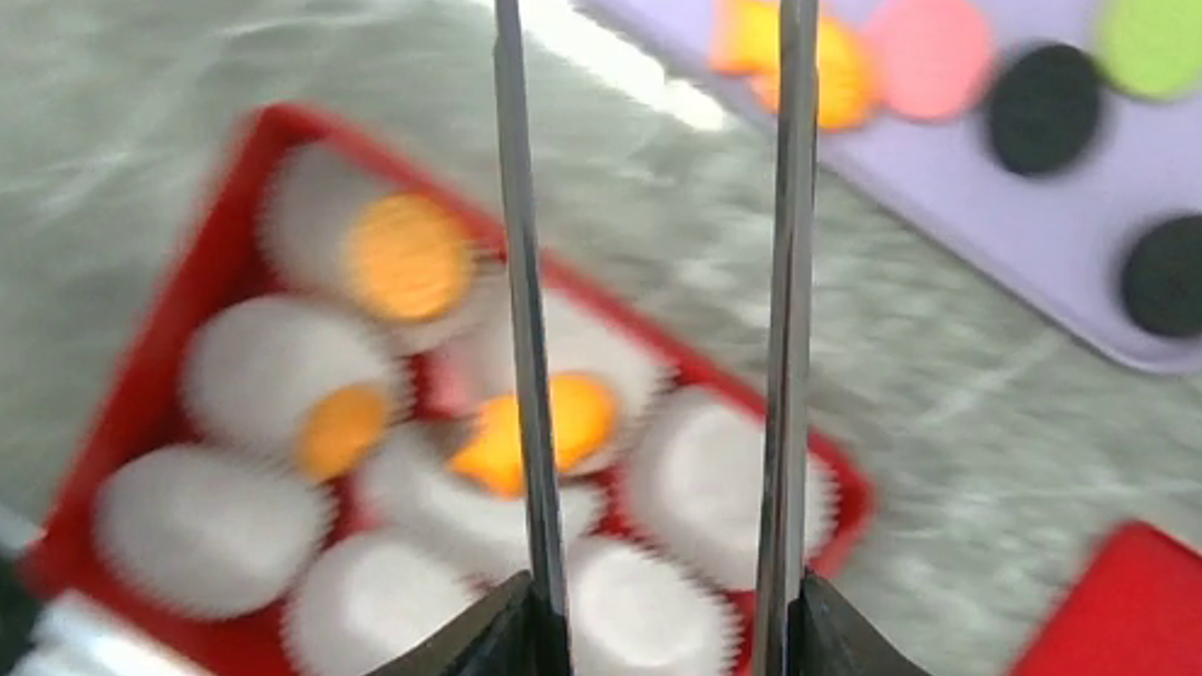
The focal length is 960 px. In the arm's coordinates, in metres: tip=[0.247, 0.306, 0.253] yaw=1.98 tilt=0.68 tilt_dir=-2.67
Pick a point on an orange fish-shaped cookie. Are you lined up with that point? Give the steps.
Orange fish-shaped cookie: pixel (745, 47)
Spot straight below the gripper: (724, 407)
Error right in the picture ≈ 0.007 m
Error up in the picture ≈ 0.132 m
Picture right, in the arm's axes = (cos(yaw), sin(yaw)) = (cos(1.98), sin(1.98)) = (-0.398, 0.917)
Picture up, in the arm's axes = (-sin(yaw), cos(yaw)) = (-0.917, -0.398)
Move = error right × picture right + error up × picture up = 0.007 × (-0.398, 0.917) + 0.132 × (-0.917, -0.398) = (-0.124, -0.046) m
Target = tip + move = (0.247, 0.306) + (-0.124, -0.046) = (0.123, 0.260) m
Distance to move = √((-0.124)² + (-0.046)²) = 0.132 m
Lined up (within 0.02 m)? 0.132 ≥ 0.02, so no
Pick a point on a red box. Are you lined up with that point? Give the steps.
Red box: pixel (224, 270)
Spot straight below the gripper: (724, 407)
Error right in the picture ≈ -0.184 m
Error up in the picture ≈ 0.054 m
Picture right, in the arm's axes = (cos(yaw), sin(yaw)) = (cos(1.98), sin(1.98)) = (-0.398, 0.917)
Picture up, in the arm's axes = (-sin(yaw), cos(yaw)) = (-0.917, -0.398)
Move = error right × picture right + error up × picture up = -0.184 × (-0.398, 0.917) + 0.054 × (-0.917, -0.398) = (0.024, -0.190) m
Target = tip + move = (0.247, 0.306) + (0.024, -0.190) = (0.271, 0.116) m
Distance to move = √(0.024² + (-0.190)²) = 0.192 m
Lined up (within 0.02 m)? 0.192 ≥ 0.02, so no
